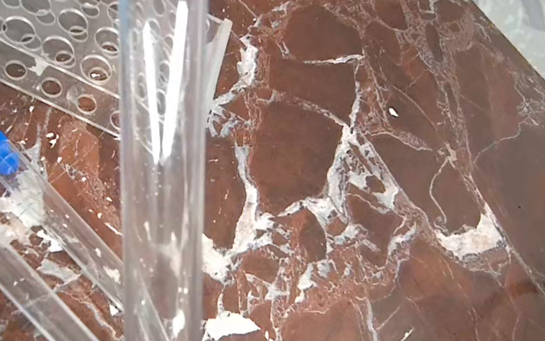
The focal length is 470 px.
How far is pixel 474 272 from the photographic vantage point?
330 mm

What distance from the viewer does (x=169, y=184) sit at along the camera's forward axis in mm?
77

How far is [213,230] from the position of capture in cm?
24.2

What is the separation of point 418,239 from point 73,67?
0.23m

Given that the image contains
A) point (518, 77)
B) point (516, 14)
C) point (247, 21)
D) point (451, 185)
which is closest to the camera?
point (247, 21)

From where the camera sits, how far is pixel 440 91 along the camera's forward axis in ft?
1.33

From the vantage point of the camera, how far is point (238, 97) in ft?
0.96

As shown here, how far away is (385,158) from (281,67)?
3.49 inches

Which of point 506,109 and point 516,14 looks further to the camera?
point 516,14

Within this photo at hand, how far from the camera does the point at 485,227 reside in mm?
356

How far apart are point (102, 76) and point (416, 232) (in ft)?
0.69

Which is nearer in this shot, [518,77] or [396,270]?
[396,270]

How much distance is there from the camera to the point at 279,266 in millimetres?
254

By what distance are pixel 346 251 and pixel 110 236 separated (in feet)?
0.45

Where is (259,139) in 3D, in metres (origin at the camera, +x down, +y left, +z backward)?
(-0.017, 0.010, -0.286)

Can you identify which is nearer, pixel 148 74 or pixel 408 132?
pixel 148 74

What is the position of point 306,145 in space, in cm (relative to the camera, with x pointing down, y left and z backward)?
(-1.4, -1.8, -30.5)

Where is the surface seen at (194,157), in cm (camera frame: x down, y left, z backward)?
(-0.2, 1.4, -8.0)

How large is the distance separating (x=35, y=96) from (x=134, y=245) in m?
0.18

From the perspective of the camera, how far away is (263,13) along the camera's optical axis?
0.34m

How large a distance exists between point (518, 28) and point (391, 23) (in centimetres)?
21.8

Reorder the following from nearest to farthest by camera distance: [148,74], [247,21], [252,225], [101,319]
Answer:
1. [148,74]
2. [101,319]
3. [252,225]
4. [247,21]

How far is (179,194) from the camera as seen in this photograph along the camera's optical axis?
0.257ft
